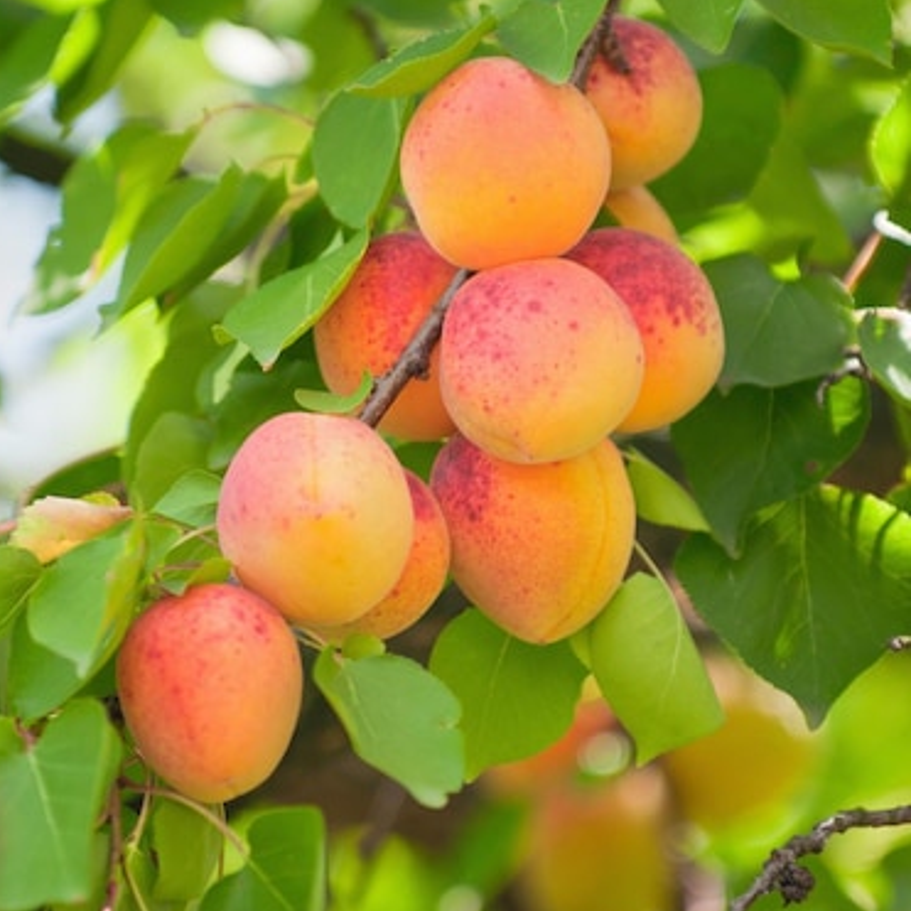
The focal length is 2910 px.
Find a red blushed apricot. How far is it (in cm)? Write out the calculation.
Position in the image: (504, 165)
Edges: (401, 175), (607, 153)
Size in the image = sqrt((607 - 401)^2 + (175 - 153)^2) = 207 px
Actual size: about 4.9 cm
Distance from the camera = focal length * actual size / size in the image = 2910 * 4.9 / 207 = 68.9 cm
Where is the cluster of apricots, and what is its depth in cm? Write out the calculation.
Position in the image: (480, 394)
Edges: (185, 791), (686, 62)
Size in the image = sqrt((686 - 185)^2 + (791 - 62)^2) = 885 px
Actual size: about 20.6 cm
Distance from the camera = focal length * actual size / size in the image = 2910 * 20.6 / 885 = 67.7 cm
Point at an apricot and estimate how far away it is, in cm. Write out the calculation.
Position in the image: (209, 688)
Edges: (205, 583), (214, 801)
Size in the image = sqrt((214 - 205)^2 + (801 - 583)^2) = 218 px
Actual size: about 4.8 cm
Distance from the camera = focal length * actual size / size in the image = 2910 * 4.8 / 218 = 64.1 cm
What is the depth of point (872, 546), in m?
0.757
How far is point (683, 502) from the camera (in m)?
0.740
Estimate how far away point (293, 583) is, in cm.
64.4
